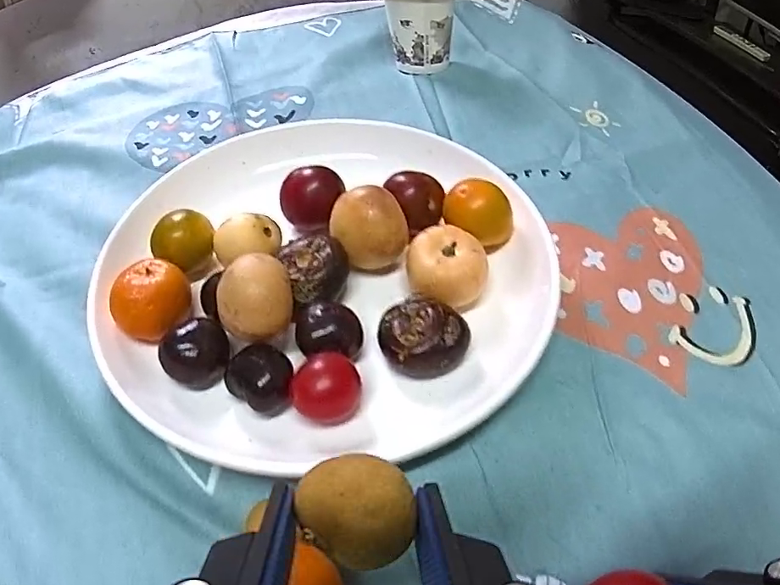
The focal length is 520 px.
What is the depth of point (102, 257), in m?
0.271
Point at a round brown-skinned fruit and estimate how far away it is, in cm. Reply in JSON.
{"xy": [353, 511], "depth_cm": 10.8}
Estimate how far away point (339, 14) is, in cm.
51.4
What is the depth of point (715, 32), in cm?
74.6
